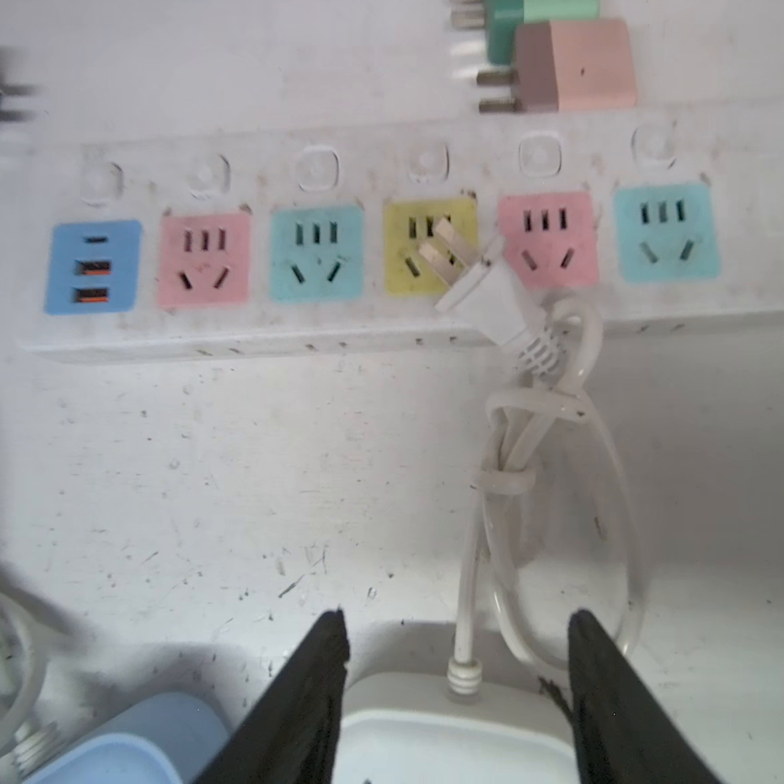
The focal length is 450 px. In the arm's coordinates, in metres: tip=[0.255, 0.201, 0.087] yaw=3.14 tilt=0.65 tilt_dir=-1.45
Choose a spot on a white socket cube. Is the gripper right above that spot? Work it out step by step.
White socket cube: at (443, 736)
Going straight down, the gripper lands at: (472, 557)
Offset right in the image ≈ -0.008 m
Offset up in the image ≈ -0.044 m
Image right, in the arm's axes = (cos(yaw), sin(yaw)) = (cos(3.14), sin(3.14)) = (-1.000, 0.002)
Image up, in the arm's axes = (-sin(yaw), cos(yaw)) = (-0.002, -1.000)
Move = offset right * image right + offset up * image up = -0.008 * (-1.000, 0.002) + (-0.044) * (-0.002, -1.000) = (0.008, 0.044) m
New position = tip + move = (0.255, 0.201) + (0.008, 0.044) = (0.263, 0.245) m
Length of the move = sqrt(0.008^2 + 0.044^2) = 0.045 m
Lined up (within 0.02 m)? 0.045 >= 0.02, so no
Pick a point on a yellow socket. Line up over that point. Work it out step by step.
Yellow socket: at (408, 221)
Going straight down, the gripper lands at: (472, 557)
Offset right in the image ≈ -0.020 m
Offset up in the image ≈ 0.114 m
Image right, in the arm's axes = (cos(yaw), sin(yaw)) = (cos(3.14), sin(3.14)) = (-1.000, 0.002)
Image up, in the arm's axes = (-sin(yaw), cos(yaw)) = (-0.002, -1.000)
Move = offset right * image right + offset up * image up = -0.020 * (-1.000, 0.002) + 0.114 * (-0.002, -1.000) = (0.020, -0.114) m
New position = tip + move = (0.255, 0.201) + (0.020, -0.114) = (0.275, 0.087) m
Length of the move = sqrt(0.020^2 + (-0.114)^2) = 0.116 m
Already lined up (within 0.02 m)? 0.116 >= 0.02, so no
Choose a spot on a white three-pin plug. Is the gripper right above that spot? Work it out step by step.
White three-pin plug: at (487, 287)
Going straight down, the gripper lands at: (472, 557)
Offset right in the image ≈ 0.009 m
Offset up in the image ≈ 0.081 m
Image right, in the arm's axes = (cos(yaw), sin(yaw)) = (cos(3.14), sin(3.14)) = (-1.000, 0.002)
Image up, in the arm's axes = (-sin(yaw), cos(yaw)) = (-0.002, -1.000)
Move = offset right * image right + offset up * image up = 0.009 * (-1.000, 0.002) + 0.081 * (-0.002, -1.000) = (-0.009, -0.081) m
New position = tip + move = (0.255, 0.201) + (-0.009, -0.081) = (0.246, 0.120) m
Length of the move = sqrt((-0.009)^2 + (-0.081)^2) = 0.081 m
Lined up (within 0.02 m)? 0.081 >= 0.02, so no
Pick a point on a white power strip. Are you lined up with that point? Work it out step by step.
White power strip: at (779, 221)
Going straight down, the gripper lands at: (472, 557)
Offset right in the image ≈ 0.111 m
Offset up in the image ≈ 0.110 m
Image right, in the arm's axes = (cos(yaw), sin(yaw)) = (cos(3.14), sin(3.14)) = (-1.000, 0.002)
Image up, in the arm's axes = (-sin(yaw), cos(yaw)) = (-0.002, -1.000)
Move = offset right * image right + offset up * image up = 0.111 * (-1.000, 0.002) + 0.110 * (-0.002, -1.000) = (-0.111, -0.110) m
New position = tip + move = (0.255, 0.201) + (-0.111, -0.110) = (0.144, 0.091) m
Length of the move = sqrt((-0.111)^2 + (-0.110)^2) = 0.156 m
Lined up (within 0.02 m)? 0.156 >= 0.02, so no
